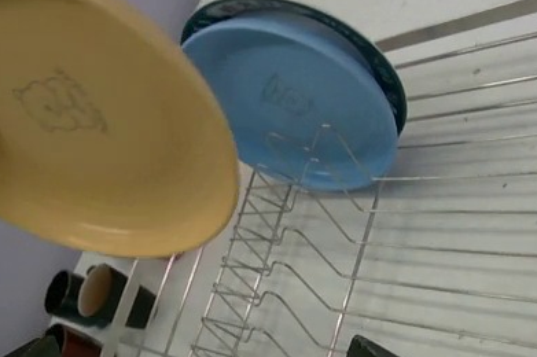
quick one: does the blue plate at (x=286, y=78) move right or left to get to the rack at (x=482, y=261)?

right

Does moving the gripper forward 20 in result in the fingertips passing the blue plate at (x=286, y=78)?

yes

To bring the rack at (x=482, y=261) over to the blue plate at (x=286, y=78), does the robot need to move it down or up in the image?

up

